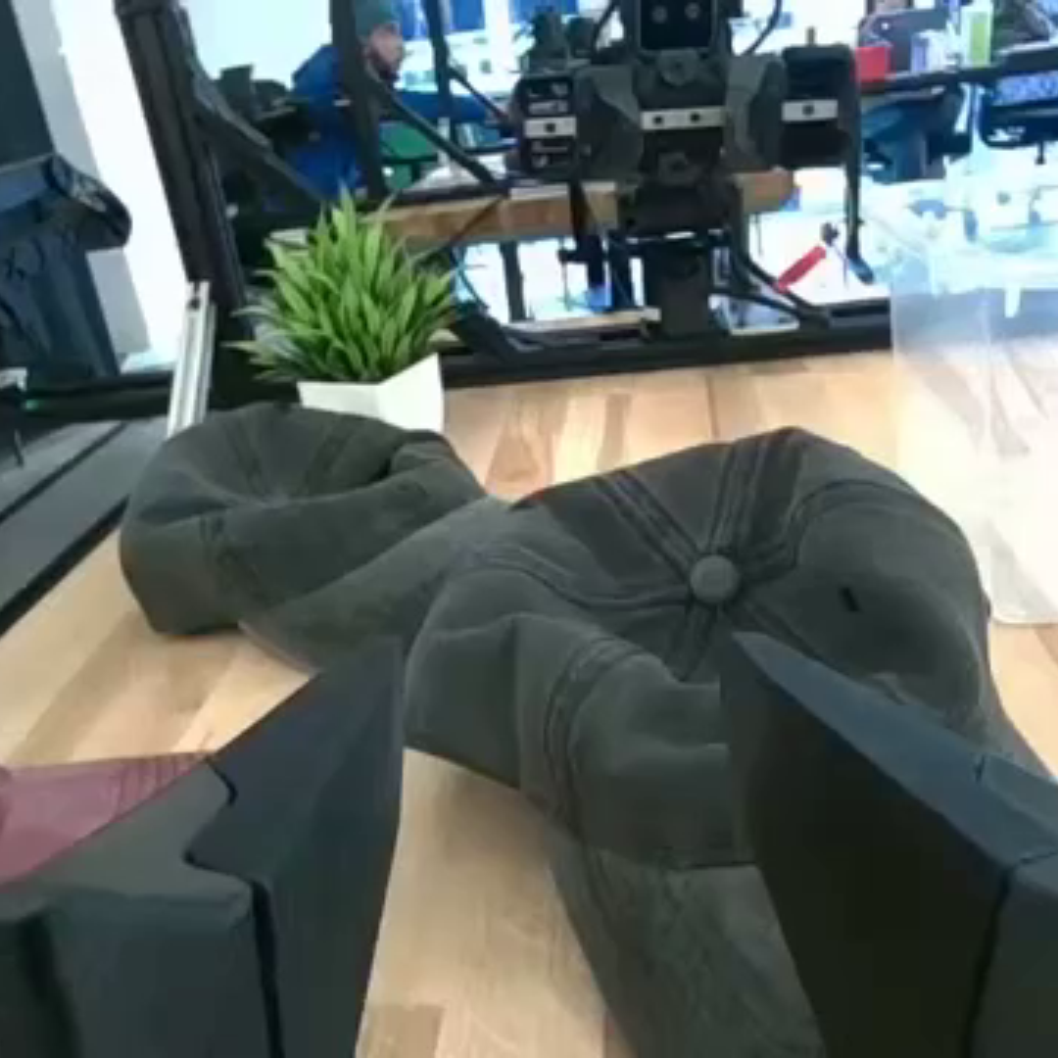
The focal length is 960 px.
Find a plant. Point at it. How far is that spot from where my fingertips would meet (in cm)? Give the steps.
Where the fingertips would meet: pixel (586, 694), depth ≈ 10.9 cm
Plant: pixel (357, 307), depth ≈ 55.8 cm
Ahead = object depth − fingertip depth = 55.8 − 10.9 = 44.9 cm
Right of the fingertips ≈ -9.0 cm
Down from the fingertips ≈ -14.9 cm
Distance = √(ahead² + right² + down²) = √(44.9² + (-9.0)² + (-14.9)²) = 48.2 cm
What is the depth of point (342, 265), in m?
0.558
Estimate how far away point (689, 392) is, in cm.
67.2
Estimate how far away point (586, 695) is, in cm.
26.6
